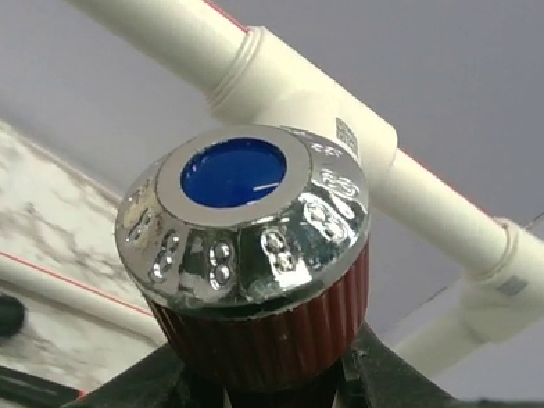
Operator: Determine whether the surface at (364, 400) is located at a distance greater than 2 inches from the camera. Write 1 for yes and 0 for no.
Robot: 1
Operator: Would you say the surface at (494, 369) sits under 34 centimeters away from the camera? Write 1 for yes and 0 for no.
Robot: 0
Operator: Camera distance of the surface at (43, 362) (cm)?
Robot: ~48.2 centimeters
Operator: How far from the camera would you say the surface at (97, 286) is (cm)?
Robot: ~57.5 centimeters
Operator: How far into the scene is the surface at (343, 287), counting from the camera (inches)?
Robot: ~3.3 inches
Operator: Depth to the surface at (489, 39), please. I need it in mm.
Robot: ~542 millimeters
